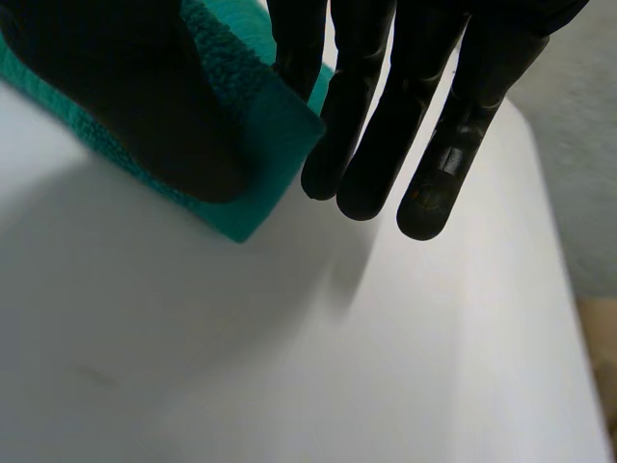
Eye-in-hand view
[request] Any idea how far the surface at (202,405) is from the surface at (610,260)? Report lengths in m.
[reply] ~0.85m.
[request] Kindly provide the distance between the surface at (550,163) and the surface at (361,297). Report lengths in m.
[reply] ~0.63m.
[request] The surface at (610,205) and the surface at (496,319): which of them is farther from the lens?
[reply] The surface at (610,205).
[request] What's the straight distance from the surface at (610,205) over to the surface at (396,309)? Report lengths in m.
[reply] ~0.67m.
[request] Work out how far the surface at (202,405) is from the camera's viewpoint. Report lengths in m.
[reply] ~0.12m.
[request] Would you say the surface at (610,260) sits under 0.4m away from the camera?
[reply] No.
